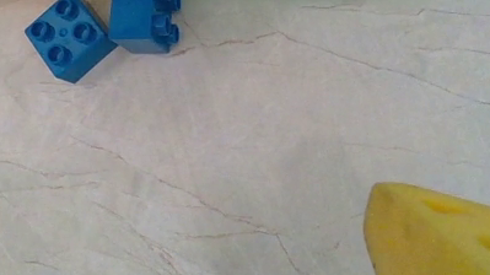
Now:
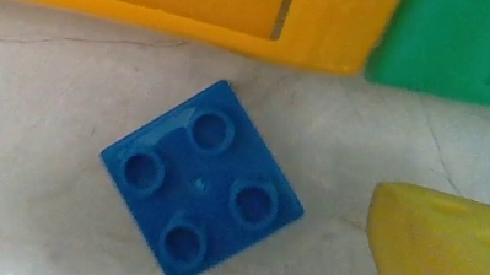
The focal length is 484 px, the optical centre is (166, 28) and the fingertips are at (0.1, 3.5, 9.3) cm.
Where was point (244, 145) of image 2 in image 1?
[76, 10]
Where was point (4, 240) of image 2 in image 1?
out of view
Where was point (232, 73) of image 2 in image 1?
out of view
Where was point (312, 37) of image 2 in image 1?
out of view
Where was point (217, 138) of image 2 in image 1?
[65, 9]
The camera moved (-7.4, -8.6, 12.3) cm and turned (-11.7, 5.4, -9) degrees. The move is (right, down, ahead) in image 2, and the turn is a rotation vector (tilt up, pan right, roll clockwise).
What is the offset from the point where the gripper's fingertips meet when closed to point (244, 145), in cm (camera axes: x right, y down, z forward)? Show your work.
Match in image 1: (76, 10)
Lens distortion: small
Corrected for the turn = (76, 10) rotated by (11.7, -5.4, 9) degrees = (36, -111)
Shift in y = -111 - 145 = -256 px
Pixels from centre = -111 - 28 = -139 px
Depth = (focal length * move down - pixels from centre * move ahead) / shift = (484 * (-8.6) - (-139) * 12.3) / (-256) = (-4162.4 - (-1709.7)) / (-256) = -2452.7 / (-256) = 9.6 cm
Right of the camera = (x - centre x) * depth / focal length = (244 - 166) * 9.6 / 484 = 1.5 cm
Down from the camera = (y - centre y) * depth / focal length = (145 - 28) * 9.6 / 484 = 2.3 cm
Offset = (right, down, depth) - fingertips = (1.5, 2.3, 9.6) - (0.1, 3.5, 9.3) = (1.4, -1.2, 0.3) cm
Is that point where the fingertips would close? maybe
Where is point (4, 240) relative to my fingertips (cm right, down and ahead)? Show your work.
Match in image 1: out of view, so can't triangulate
Depth ≈ 12.3 cm
Right of the camera = (x - centre x) * depth / focal length = (4 - 166) * 12.3 / 484 = -4.1 cm
Down from the camera = (y - centre y) * depth / focal length = (240 - 28) * 12.3 / 484 = 5.4 cm
Offset = (right, down, depth) - fingertips = (-4.1, 5.4, 12.3) - (0.1, 3.5, 9.3) = (-4.2, 1.9, 3.0) cm
Is that point where the fingertips would close? no
